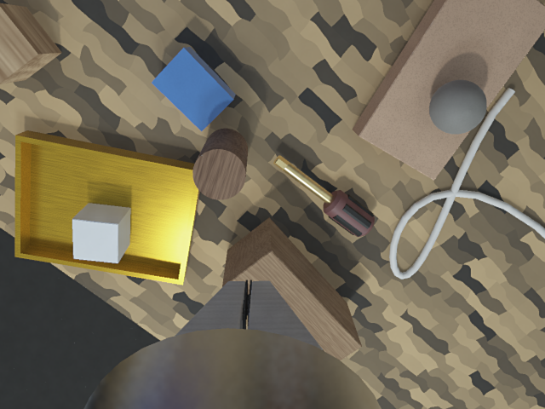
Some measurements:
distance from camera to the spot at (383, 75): 35 cm
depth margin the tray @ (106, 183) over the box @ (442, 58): 5 cm
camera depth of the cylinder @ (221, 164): 30 cm
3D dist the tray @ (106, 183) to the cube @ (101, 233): 5 cm
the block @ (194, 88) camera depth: 32 cm
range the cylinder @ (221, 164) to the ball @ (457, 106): 17 cm
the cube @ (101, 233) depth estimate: 35 cm
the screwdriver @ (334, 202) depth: 37 cm
